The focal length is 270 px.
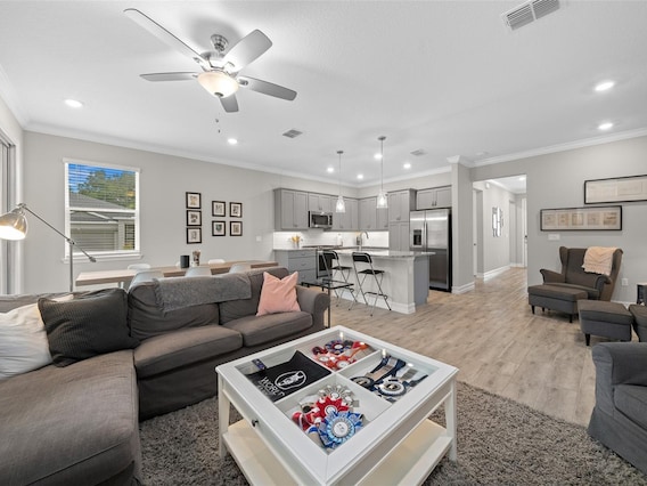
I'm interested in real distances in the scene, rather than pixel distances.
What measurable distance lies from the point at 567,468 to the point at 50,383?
2.75 metres

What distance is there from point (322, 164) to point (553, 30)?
14.8ft

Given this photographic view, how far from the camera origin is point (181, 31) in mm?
2172

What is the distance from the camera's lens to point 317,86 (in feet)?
9.43

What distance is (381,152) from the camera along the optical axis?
16.8 ft

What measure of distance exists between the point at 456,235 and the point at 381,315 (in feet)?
8.74

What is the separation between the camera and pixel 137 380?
1.87 meters

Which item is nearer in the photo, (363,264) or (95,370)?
(95,370)

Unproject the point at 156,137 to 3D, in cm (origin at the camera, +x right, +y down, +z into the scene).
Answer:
(-262, -167, 443)

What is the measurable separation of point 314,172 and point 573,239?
17.9ft

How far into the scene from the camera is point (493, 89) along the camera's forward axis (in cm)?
284

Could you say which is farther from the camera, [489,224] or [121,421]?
[489,224]

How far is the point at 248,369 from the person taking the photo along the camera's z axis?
1701 millimetres

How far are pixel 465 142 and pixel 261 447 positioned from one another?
16.3 ft

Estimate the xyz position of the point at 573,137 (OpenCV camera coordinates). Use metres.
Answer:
(4.07, -1.71, 4.19)

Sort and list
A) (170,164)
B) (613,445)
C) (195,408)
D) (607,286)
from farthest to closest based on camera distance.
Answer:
(170,164) > (607,286) > (195,408) > (613,445)

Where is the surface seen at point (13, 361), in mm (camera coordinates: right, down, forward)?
(-1753, 669, 1637)

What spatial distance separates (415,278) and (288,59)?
11.8ft

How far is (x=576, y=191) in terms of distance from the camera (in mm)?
4458

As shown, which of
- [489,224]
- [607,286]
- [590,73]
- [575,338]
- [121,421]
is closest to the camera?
[121,421]

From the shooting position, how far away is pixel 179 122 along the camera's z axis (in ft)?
12.7

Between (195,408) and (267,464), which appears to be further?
(195,408)

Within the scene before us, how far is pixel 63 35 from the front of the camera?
223 centimetres
